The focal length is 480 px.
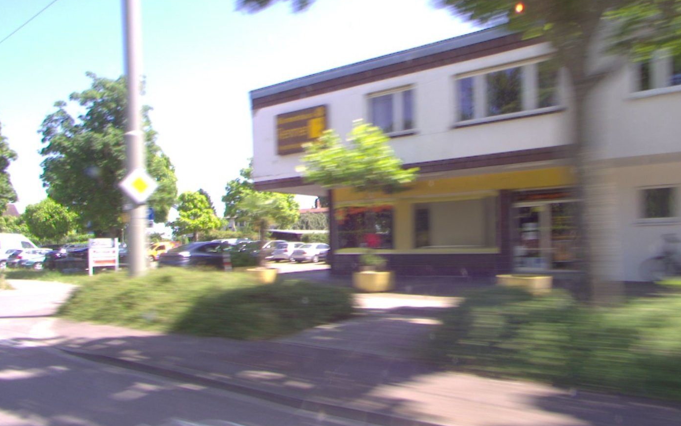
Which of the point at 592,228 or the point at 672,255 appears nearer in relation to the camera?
the point at 592,228

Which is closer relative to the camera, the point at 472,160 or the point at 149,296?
the point at 149,296

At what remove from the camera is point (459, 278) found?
1570 cm

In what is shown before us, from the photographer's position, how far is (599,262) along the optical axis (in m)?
5.51

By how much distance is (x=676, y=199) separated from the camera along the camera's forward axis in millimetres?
12009

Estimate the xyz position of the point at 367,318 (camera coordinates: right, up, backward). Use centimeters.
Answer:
(52, -191, -900)

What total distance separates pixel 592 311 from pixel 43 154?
26.4 metres

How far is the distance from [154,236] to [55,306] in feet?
204

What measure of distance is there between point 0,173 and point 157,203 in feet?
20.4

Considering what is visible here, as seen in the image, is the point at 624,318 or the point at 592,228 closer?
the point at 624,318

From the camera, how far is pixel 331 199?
19294 millimetres

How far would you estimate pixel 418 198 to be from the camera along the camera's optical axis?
16.9 metres

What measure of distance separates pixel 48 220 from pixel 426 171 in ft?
177

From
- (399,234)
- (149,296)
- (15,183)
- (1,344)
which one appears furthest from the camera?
(15,183)

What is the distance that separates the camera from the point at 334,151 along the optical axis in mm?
13717

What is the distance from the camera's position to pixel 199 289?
9222 millimetres

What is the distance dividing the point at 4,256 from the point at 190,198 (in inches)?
753

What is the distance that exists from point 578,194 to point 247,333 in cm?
525

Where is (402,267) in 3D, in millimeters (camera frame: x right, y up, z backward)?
(2270, -1876, -17126)

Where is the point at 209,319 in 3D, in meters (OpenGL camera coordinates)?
(-2.14, -1.70, -8.19)

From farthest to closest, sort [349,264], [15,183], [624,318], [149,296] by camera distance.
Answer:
[15,183]
[349,264]
[149,296]
[624,318]

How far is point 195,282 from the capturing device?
9957 millimetres

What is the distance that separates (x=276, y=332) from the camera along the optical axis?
25.1 ft
